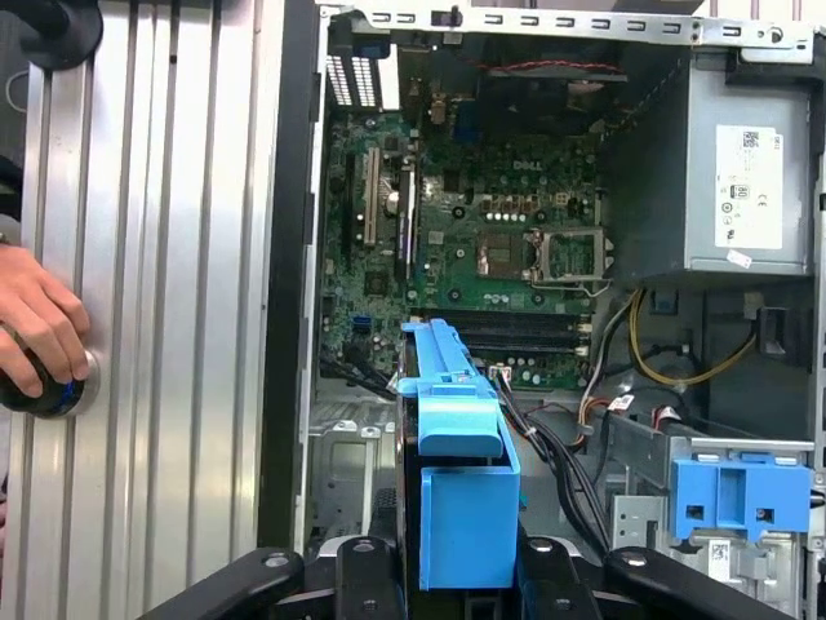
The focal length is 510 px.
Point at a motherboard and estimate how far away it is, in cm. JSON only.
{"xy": [471, 231], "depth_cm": 46.5}
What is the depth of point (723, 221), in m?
0.32
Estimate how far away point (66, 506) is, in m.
0.48
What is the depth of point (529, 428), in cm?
40.4
